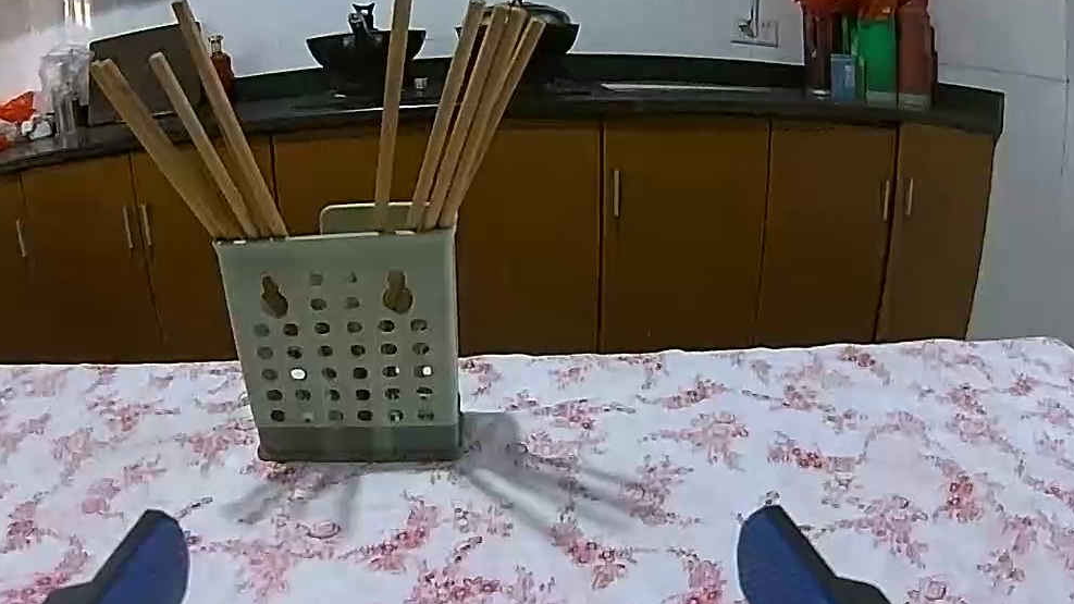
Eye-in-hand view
[INFO] depth of the pale perforated utensil holder near [345, 317]: 0.370 meters
[INFO] the pale perforated utensil holder near [345, 317] width, estimated: 0.130 meters
